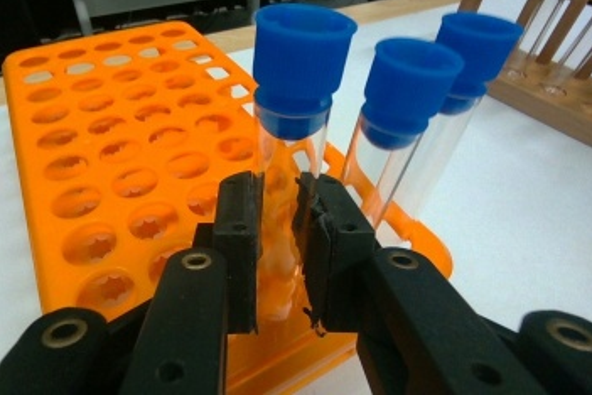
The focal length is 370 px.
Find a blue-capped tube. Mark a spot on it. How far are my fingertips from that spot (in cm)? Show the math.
Where the fingertips would meet: pixel (274, 217), depth ≈ 11.4 cm
Blue-capped tube: pixel (415, 70), depth ≈ 6.7 cm
Ahead = object depth - fingertip depth = 6.7 - 11.4 = -4.7 cm
Right of the fingertips ≈ 2.2 cm
Down from the fingertips ≈ -3.0 cm
Straight-line distance = sqrt(ahead^2 + right^2 + down^2) = sqrt((-4.7)^2 + 2.2^2 + (-3.0)^2) = 6.0 cm
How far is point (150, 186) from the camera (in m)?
0.146
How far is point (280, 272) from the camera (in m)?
0.084
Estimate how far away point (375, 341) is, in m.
0.070
